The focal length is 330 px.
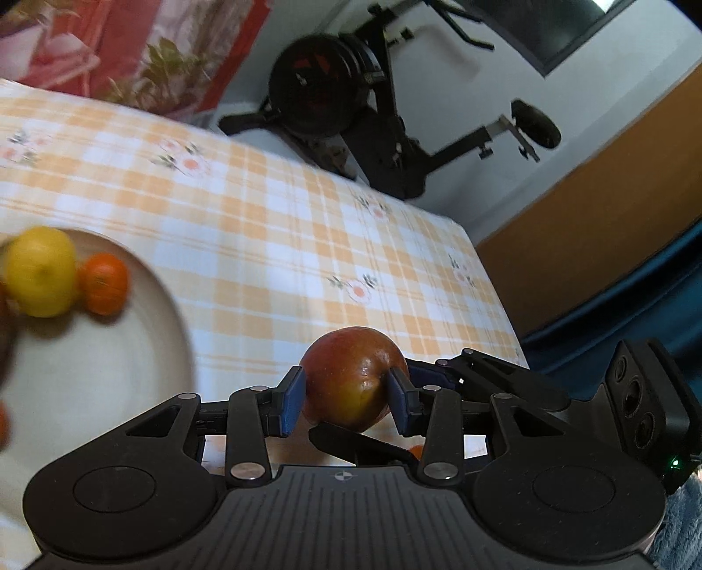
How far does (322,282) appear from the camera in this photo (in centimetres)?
32.9

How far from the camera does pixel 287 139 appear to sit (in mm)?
1330

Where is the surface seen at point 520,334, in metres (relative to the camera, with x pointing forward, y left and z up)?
(0.905, -0.546, -0.115)

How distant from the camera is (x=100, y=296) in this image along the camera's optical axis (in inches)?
6.49

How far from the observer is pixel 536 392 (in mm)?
185

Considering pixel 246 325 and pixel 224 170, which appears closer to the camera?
pixel 246 325

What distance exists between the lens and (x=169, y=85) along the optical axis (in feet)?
1.912

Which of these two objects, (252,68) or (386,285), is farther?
(252,68)

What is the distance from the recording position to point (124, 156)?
256mm

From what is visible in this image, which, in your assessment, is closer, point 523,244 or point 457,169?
point 523,244

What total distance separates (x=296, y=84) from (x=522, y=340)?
128.6 cm

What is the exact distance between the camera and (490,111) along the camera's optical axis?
1103mm

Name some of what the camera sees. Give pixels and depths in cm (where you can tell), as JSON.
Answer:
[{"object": "large red-brown apple", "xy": [353, 377], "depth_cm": 14.7}, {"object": "small orange fruit", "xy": [415, 450]}, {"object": "yellow lemon", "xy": [42, 278]}, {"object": "cream plate", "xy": [132, 360], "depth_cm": 18.2}, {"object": "orange mandarin", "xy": [105, 284], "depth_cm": 16.6}, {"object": "orange-checked tablecloth", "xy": [272, 245], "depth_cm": 31.5}]

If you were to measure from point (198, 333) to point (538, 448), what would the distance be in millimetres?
225

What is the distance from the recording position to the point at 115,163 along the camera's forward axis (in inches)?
9.64

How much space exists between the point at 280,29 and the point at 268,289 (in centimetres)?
136.2

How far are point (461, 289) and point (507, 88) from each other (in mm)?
1103

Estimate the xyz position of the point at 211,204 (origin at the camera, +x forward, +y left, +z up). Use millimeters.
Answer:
(295, 130, 91)
